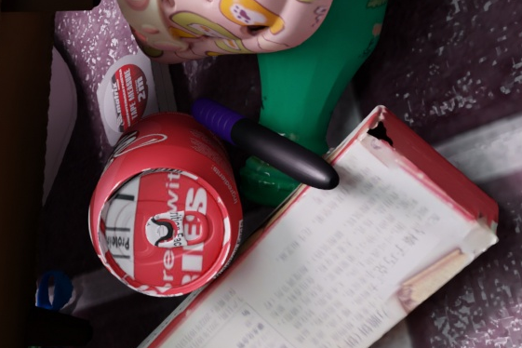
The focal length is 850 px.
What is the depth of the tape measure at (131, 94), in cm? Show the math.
Edge pixels: (98, 109), (169, 68)
Physical span across the line of sight ≈ 5.6 cm
Span in pixels = √((169 - 98)² + (109 - 68)²) = 82 px
Depth = focal length · physical span / span in pixels = 850 · 5.6 / 82 = 58.0 cm
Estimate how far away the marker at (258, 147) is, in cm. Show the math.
Edge pixels: (191, 106), (338, 184)
Physical span across the line of sight ≈ 8.2 cm
Span in pixels = √((338 - 191)² + (184 - 106)²) = 166 px
Depth = focal length · physical span / span in pixels = 850 · 8.2 / 166 = 42.0 cm
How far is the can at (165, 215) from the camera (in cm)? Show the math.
Edge pixels: (168, 111), (167, 297)
Physical span across the line of sight ≈ 10.1 cm
Span in pixels = √((168 - 167)² + (297 - 111)²) = 186 px
Depth = focal length · physical span / span in pixels = 850 · 10.1 / 186 = 46.2 cm
